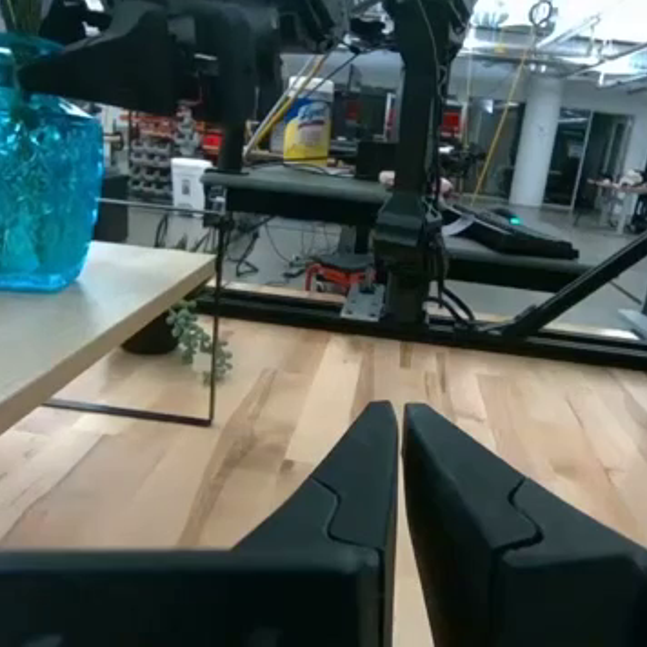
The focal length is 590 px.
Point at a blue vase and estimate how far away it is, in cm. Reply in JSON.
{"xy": [17, 140], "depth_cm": 28.9}
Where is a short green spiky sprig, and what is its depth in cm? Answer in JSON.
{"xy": [189, 335], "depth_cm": 60.7}
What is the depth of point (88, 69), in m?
0.30
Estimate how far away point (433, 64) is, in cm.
65.2
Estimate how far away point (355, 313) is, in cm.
75.8
